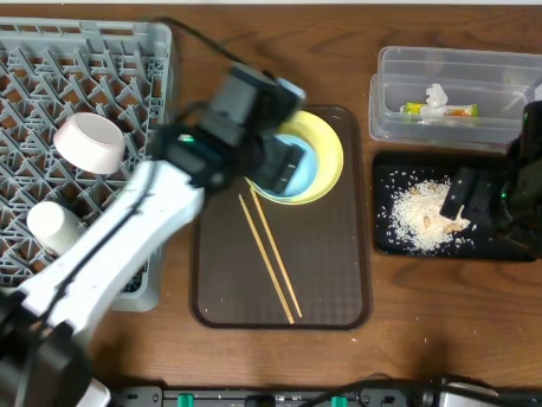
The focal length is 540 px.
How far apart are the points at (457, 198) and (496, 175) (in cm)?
5.1
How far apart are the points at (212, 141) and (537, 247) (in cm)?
40.8
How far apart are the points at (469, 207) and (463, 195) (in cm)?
2.7
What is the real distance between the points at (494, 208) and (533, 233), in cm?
5.6
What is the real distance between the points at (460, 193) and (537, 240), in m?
0.100
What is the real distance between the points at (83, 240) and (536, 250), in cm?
51.9
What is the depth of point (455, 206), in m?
0.677
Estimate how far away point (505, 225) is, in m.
0.621
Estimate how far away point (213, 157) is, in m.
0.521
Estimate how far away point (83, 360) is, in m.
0.429
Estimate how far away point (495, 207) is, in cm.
62.9
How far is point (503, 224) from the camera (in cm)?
62.3
